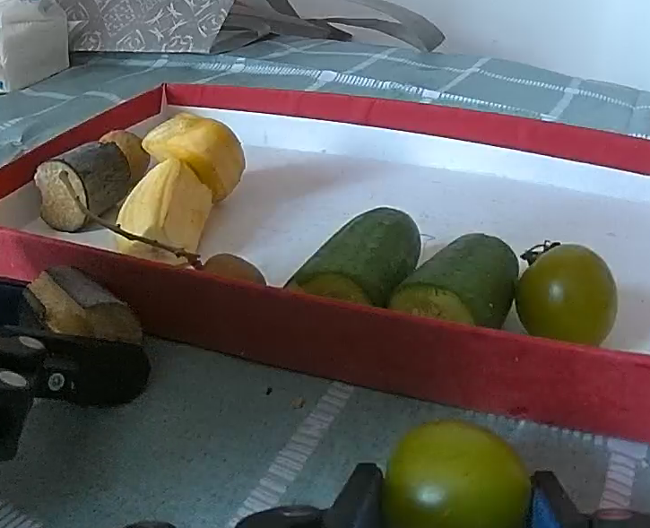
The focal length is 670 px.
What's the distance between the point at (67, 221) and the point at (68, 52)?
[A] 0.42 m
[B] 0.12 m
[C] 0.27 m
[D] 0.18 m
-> A
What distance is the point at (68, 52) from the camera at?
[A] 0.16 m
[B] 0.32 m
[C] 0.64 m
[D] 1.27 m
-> C
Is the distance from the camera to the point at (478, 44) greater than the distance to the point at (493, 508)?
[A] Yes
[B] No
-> A
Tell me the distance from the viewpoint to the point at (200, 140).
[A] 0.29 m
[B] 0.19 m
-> A
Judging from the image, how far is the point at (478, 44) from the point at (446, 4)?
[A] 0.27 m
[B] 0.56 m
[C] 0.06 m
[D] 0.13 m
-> C
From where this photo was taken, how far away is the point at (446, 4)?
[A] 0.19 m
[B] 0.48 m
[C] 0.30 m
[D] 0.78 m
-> D
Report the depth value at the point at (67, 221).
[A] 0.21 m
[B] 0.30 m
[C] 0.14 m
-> B
